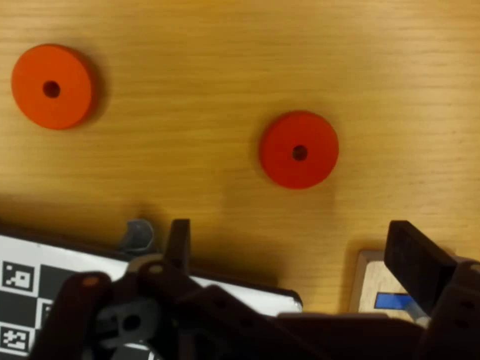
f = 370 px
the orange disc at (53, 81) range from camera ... 0.163 m
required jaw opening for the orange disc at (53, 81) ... 0.037 m
